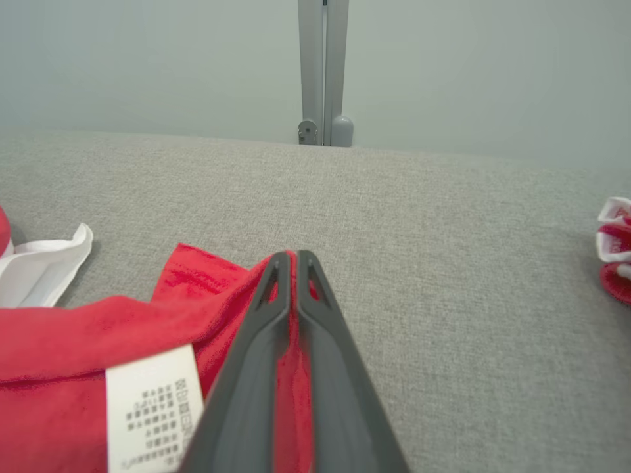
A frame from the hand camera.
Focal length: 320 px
### Depth to the spot at (411, 417), please.
0.133m

### Which has the larger distance to the camera, the spot at (81, 124) or the spot at (295, 94)?
the spot at (81, 124)

### What is the depth value of the spot at (468, 173)?
0.270m

### Tell me which of the spot at (70, 226) and the spot at (103, 109) sits nearer to the lens.
the spot at (70, 226)

### What's the distance to the spot at (508, 286) from the camera position?
0.181m

